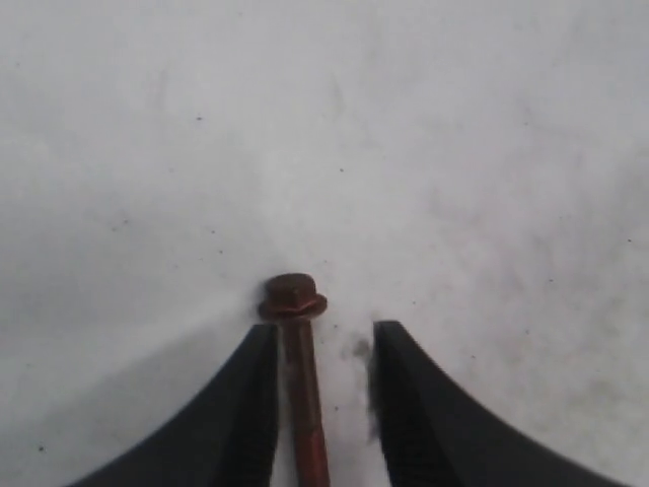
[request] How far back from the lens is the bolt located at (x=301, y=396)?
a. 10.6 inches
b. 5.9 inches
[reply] b
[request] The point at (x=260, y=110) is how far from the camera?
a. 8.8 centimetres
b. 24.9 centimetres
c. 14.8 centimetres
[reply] c
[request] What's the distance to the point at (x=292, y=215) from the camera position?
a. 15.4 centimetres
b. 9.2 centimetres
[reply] a
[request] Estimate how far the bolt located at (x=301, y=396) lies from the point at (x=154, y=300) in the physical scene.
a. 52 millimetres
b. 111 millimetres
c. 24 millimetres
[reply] a
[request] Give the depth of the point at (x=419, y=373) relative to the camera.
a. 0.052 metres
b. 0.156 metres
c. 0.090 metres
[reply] c
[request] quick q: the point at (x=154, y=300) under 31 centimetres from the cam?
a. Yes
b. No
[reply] a
